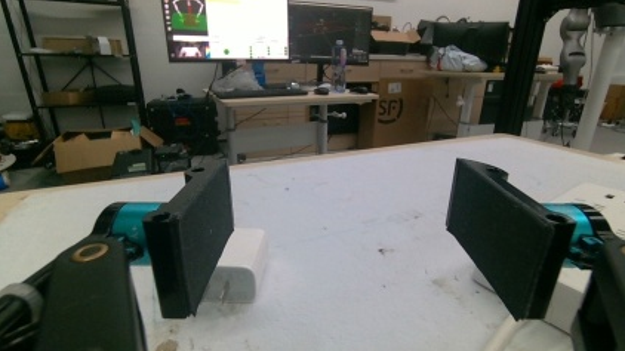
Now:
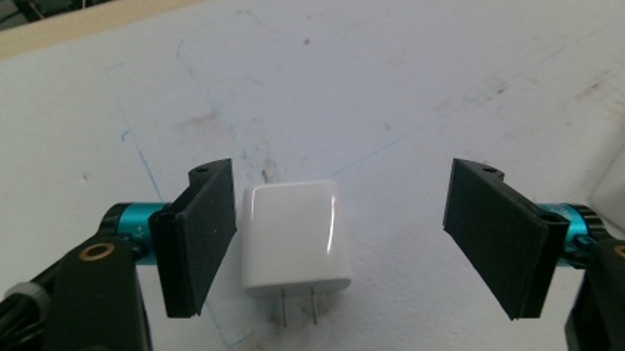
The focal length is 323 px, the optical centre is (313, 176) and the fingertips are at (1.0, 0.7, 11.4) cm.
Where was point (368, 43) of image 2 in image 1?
[328, 191]
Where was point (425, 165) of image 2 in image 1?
[345, 248]
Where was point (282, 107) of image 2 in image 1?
[256, 214]
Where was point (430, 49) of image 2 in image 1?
[371, 195]
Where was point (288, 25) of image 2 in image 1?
[278, 181]
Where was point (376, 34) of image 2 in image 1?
[336, 188]
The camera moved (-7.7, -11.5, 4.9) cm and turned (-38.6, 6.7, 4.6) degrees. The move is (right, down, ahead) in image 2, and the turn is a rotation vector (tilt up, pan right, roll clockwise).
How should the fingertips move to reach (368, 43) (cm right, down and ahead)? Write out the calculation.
Match in image 1: (328, 191)
Lens distortion: small
Without the rotation = (328, 191) rotated by (38.6, -6.7, -4.6) degrees = (279, -58)
Parallax in y = -58 - 43 = -101 px
Pixels from centre = -58 - 176 = -234 px
Depth = (focal length * move down - pixels from centre * move ahead) / parallax = (323 * (-11.5) - (-234) * 4.9) / (-101) = (-3714.5 - (-1146.6)) / (-101) = -2567.9 / (-101) = 25.4 cm
Right of the camera = (x - centre x) * depth / focal length = (368 - 313) * 25.4 / 323 = 4.3 cm
Down from the camera = (y - centre y) * depth / focal length = (43 - 176) * 25.4 / 323 = -10.5 cm
From the fingertips = (right, down, depth) - fingertips = (4.3, -10.5, 25.4) - (1.0, 0.7, 11.4) = (3.3, -11.2, 14.0) cm
Would closing now pinch that exact spot? no
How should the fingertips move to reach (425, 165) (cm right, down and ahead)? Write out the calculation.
Match in image 1: (345, 248)
Lens distortion: small
Without the rotation = (345, 248) rotated by (38.6, -6.7, -4.6) degrees = (303, 17)
Parallax in y = 17 - 165 = -148 px
Pixels from centre = 17 - 176 = -159 px
Depth = (focal length * move down - pixels from centre * move ahead) / parallax = (323 * (-11.5) - (-159) * 4.9) / (-148) = (-3714.5 - (-779.1)) / (-148) = -2935.4 / (-148) = 19.8 cm
Right of the camera = (x - centre x) * depth / focal length = (425 - 313) * 19.8 / 323 = 6.9 cm
Down from the camera = (y - centre y) * depth / focal length = (165 - 176) * 19.8 / 323 = -0.7 cm
From the fingertips = (right, down, depth) - fingertips = (6.9, -0.7, 19.8) - (1.0, 0.7, 11.4) = (5.9, -1.4, 8.4) cm
Would closing now pinch that exact spot? no
